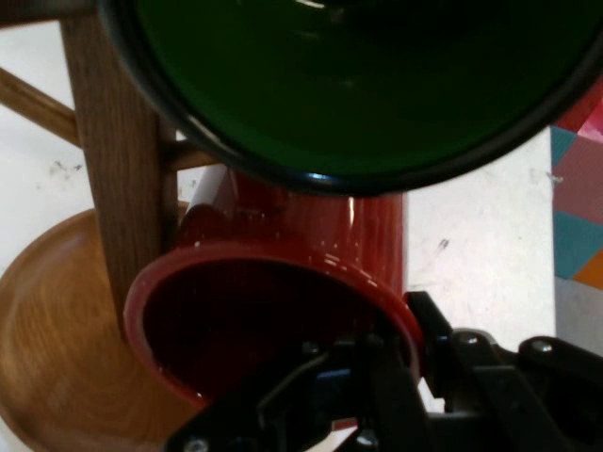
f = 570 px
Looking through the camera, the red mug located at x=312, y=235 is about 6 in away.
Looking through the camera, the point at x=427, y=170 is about 4 in away.
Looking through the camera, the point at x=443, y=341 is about 6 in away.
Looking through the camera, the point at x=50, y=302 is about 11 in away.
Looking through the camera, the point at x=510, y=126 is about 4 in away.
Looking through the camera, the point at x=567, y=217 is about 40 in away.
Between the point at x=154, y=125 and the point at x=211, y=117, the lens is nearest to the point at x=211, y=117.
